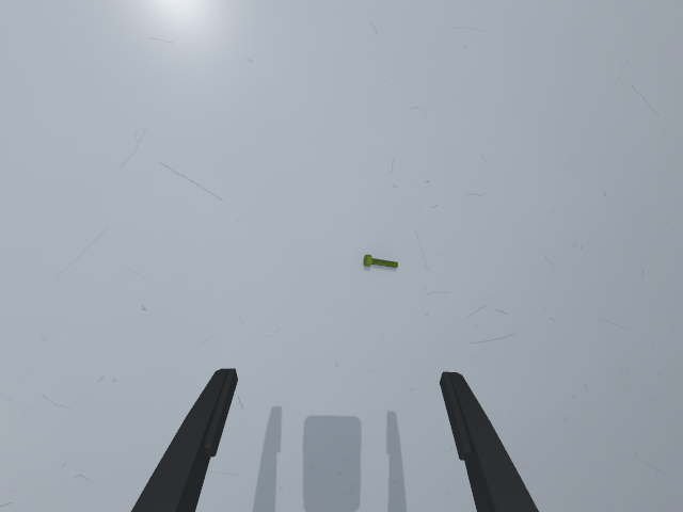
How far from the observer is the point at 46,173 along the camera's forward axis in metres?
0.171

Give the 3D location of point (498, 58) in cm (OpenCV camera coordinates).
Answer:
(10.2, -12.8, 22.3)

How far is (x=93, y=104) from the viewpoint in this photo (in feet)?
0.563

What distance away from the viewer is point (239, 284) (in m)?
0.202

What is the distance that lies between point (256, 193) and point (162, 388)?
0.410 feet

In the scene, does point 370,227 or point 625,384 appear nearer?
point 370,227

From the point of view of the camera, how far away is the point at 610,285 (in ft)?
0.903

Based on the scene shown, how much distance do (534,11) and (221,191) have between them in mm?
231

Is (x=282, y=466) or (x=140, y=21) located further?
(x=282, y=466)

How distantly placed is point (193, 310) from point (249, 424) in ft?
0.263

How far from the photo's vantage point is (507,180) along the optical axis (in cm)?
23.8

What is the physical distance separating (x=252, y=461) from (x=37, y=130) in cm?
21.8

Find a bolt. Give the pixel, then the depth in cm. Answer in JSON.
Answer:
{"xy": [378, 261], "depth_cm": 21.6}

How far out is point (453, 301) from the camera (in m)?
0.240

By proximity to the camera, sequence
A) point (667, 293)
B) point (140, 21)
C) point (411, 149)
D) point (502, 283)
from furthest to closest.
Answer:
1. point (667, 293)
2. point (502, 283)
3. point (411, 149)
4. point (140, 21)

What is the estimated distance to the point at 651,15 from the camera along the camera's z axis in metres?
0.249

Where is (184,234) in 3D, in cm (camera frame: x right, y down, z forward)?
(-8.7, -1.2, 19.0)

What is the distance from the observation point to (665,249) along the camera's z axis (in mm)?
285
